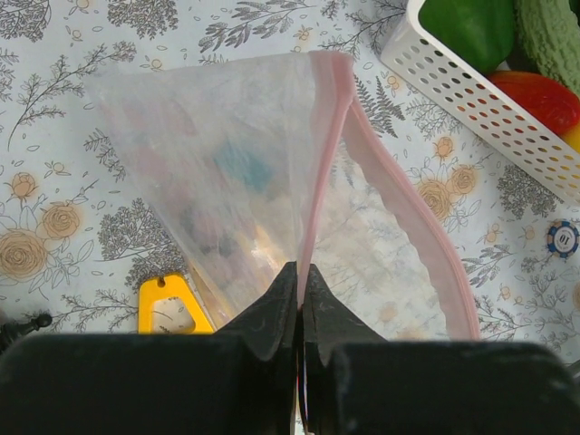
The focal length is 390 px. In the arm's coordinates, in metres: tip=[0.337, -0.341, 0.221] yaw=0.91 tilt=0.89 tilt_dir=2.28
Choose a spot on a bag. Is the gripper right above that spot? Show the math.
Bag: at (271, 194)
Where the gripper would land: (254, 244)
Gap right in the picture ≈ 0.012 m
Gap up in the picture ≈ 0.040 m
Picture right, in the arm's axes = (cos(yaw), sin(yaw)) = (cos(0.91), sin(0.91)) = (0.614, 0.790)
Picture up, in the arm's axes = (-sin(yaw), cos(yaw)) = (-0.790, 0.614)
Move = gap right × picture right + gap up × picture up = 0.012 × (0.614, 0.790) + 0.040 × (-0.790, 0.614) = (-0.024, 0.034) m
Target = tip + move = (0.337, -0.341) + (-0.024, 0.034) = (0.313, -0.307) m
Length of the move = √((-0.024)² + 0.034²) = 0.042 m
Lined up (within 0.02 m)? 0.042 ≥ 0.02, so no
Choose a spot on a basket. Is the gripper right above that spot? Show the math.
Basket: at (418, 56)
Where the gripper would land: (254, 244)
Gap right in the picture ≈ 0.134 m
Gap up in the picture ≈ 0.156 m
Picture right, in the arm's axes = (cos(yaw), sin(yaw)) = (cos(0.91), sin(0.91)) = (0.614, 0.790)
Picture up, in the arm's axes = (-sin(yaw), cos(yaw)) = (-0.790, 0.614)
Move = gap right × picture right + gap up × picture up = 0.134 × (0.614, 0.790) + 0.156 × (-0.790, 0.614) = (-0.041, 0.202) m
Target = tip + move = (0.337, -0.341) + (-0.041, 0.202) = (0.296, -0.139) m
Length of the move = √((-0.041)² + 0.202²) = 0.206 m
Lined up (within 0.02 m)? 0.206 ≥ 0.02, so no
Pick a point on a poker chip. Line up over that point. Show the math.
Poker chip: at (562, 233)
Where the gripper would land: (254, 244)
Gap right in the picture ≈ 0.338 m
Gap up in the picture ≈ 0.005 m
Picture right, in the arm's axes = (cos(yaw), sin(yaw)) = (cos(0.91), sin(0.91)) = (0.614, 0.790)
Picture up, in the arm's axes = (-sin(yaw), cos(yaw)) = (-0.790, 0.614)
Move = gap right × picture right + gap up × picture up = 0.338 × (0.614, 0.790) + 0.005 × (-0.790, 0.614) = (0.204, 0.270) m
Target = tip + move = (0.337, -0.341) + (0.204, 0.270) = (0.541, -0.071) m
Length of the move = √(0.204² + 0.270²) = 0.338 m
Lined up before the move (within 0.02 m)? 0.338 ≥ 0.02, so no
